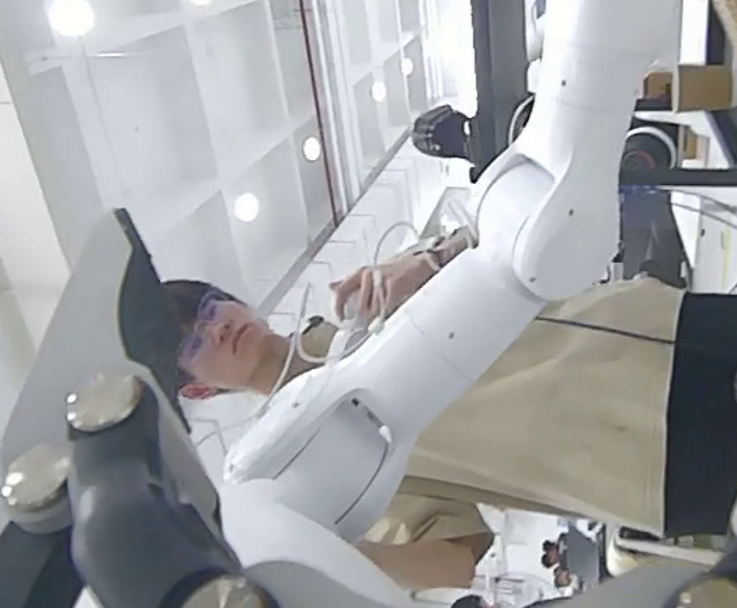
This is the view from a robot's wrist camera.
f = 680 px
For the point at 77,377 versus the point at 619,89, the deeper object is the point at 619,89.
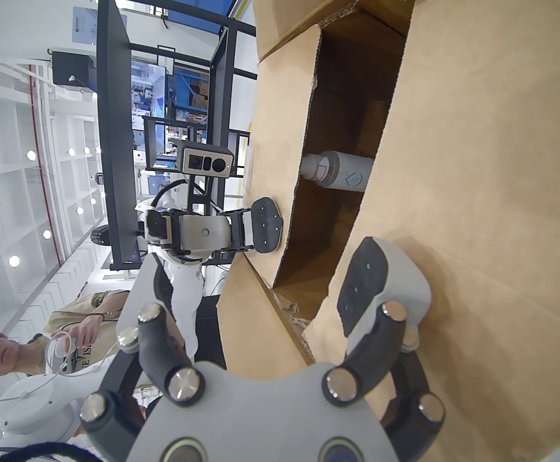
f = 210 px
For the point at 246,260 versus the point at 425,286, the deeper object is the point at 246,260.
